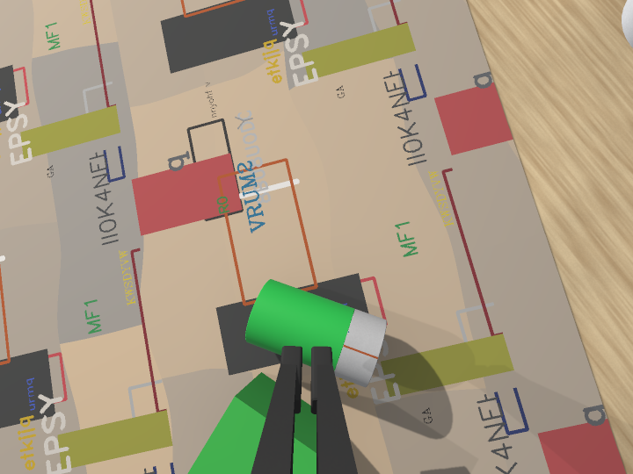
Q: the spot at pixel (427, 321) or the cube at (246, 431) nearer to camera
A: The cube at (246, 431).
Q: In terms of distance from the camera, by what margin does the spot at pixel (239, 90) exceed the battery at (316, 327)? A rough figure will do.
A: 55 millimetres.
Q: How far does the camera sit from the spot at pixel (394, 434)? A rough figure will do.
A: 192 millimetres.
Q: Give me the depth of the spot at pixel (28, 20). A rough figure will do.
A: 248 millimetres.
